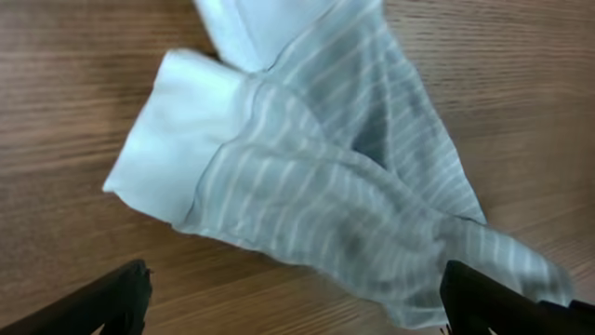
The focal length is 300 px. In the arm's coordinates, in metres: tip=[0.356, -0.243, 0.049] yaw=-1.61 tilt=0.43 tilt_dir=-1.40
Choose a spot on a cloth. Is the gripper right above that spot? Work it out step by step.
Cloth: at (290, 157)
Going straight down, the gripper lands at: (247, 200)
Offset right in the image ≈ 0.021 m
Offset up in the image ≈ 0.019 m
Image right, in the arm's axes = (cos(yaw), sin(yaw)) = (cos(-1.61), sin(-1.61)) = (-0.039, -0.999)
Image up, in the arm's axes = (-sin(yaw), cos(yaw)) = (0.999, -0.039)
Move = offset right × image right + offset up × image up = 0.021 × (-0.039, -0.999) + 0.019 × (0.999, -0.039) = (0.018, -0.022) m
New position = tip + move = (0.356, -0.243) + (0.018, -0.022) = (0.374, -0.265) m
Distance to move = √(0.018² + (-0.022)²) = 0.028 m
Lined up (within 0.02 m)? 0.028 ≥ 0.02, so no
